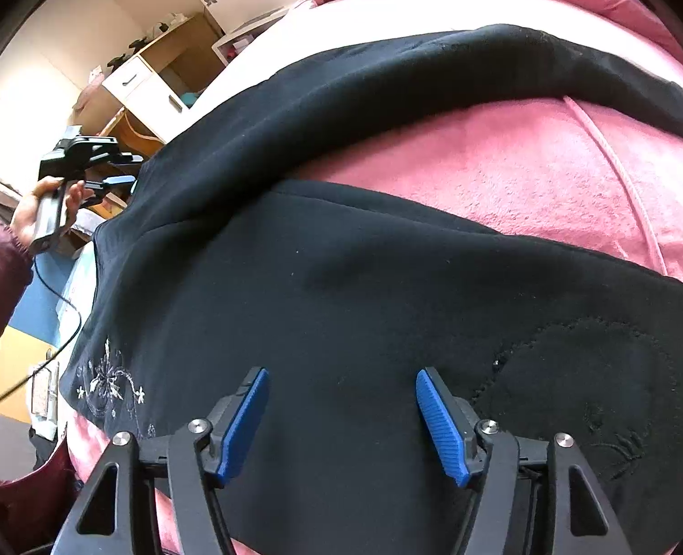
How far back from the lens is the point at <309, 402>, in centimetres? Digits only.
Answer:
12.3
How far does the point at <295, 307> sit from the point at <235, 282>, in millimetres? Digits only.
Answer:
51
